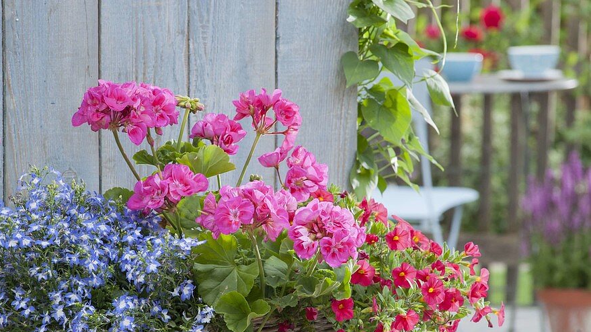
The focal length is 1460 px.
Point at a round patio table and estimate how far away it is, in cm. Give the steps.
Location: (515, 153)
Endpoints: (506, 80), (510, 330)
Span in pixels = sqrt((510 - 506)^2 + (330 - 80)^2) = 250 px
Physical span: about 65.1 cm
Distance from the camera = focal length * physical span / span in pixels = 1460 * 65.1 / 250 = 380.2 cm
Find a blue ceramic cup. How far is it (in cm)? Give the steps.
Location: (533, 58)
Endpoints: (509, 60), (559, 57)
Span in pixels = sqrt((559 - 509)^2 + (60 - 57)^2) = 50 px
Physical span: about 12.5 cm
Distance from the camera = focal length * physical span / span in pixels = 1460 * 12.5 / 50 = 365.0 cm
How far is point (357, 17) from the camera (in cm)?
201.1
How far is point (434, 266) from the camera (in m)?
1.797
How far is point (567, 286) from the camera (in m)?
3.232
